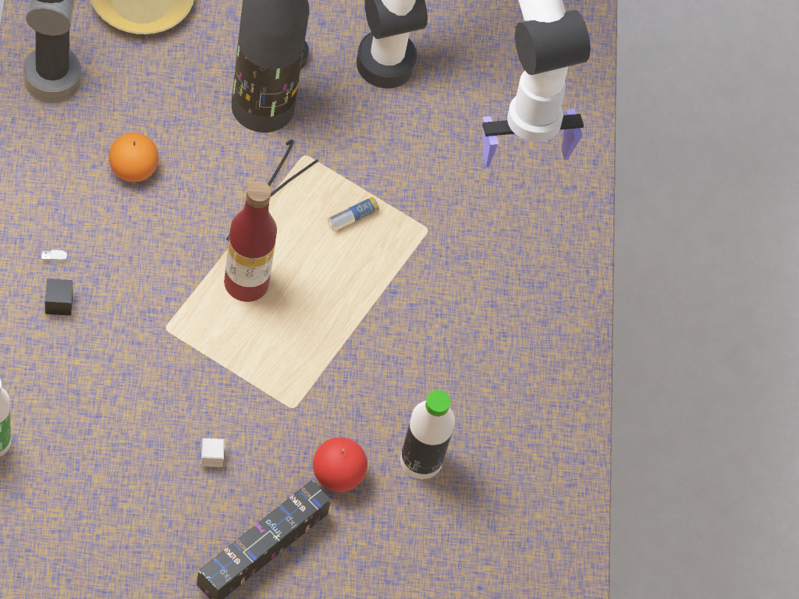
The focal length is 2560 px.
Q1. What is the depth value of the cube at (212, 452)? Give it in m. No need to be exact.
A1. 3.2

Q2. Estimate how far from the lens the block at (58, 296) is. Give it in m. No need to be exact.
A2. 3.3

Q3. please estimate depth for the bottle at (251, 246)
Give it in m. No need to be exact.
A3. 3.3

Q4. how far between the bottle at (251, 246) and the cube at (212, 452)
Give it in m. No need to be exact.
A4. 0.3

